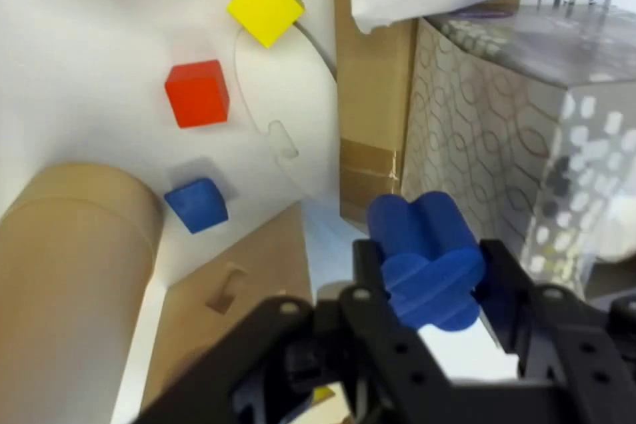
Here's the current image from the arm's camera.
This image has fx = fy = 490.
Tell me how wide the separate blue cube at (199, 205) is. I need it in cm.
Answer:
Roughly 3.3cm
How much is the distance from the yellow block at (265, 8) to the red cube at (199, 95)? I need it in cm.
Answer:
Roughly 6.1cm
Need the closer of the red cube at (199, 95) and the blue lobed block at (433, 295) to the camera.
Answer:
The blue lobed block
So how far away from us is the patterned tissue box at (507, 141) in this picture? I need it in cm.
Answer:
Roughly 17.8cm
